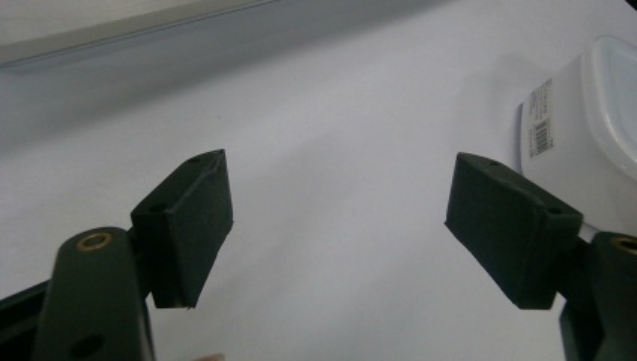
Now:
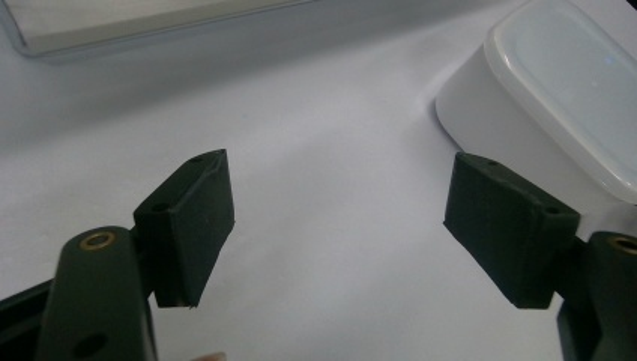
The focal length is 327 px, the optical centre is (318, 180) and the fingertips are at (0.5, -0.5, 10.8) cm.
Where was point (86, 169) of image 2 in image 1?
[73, 173]
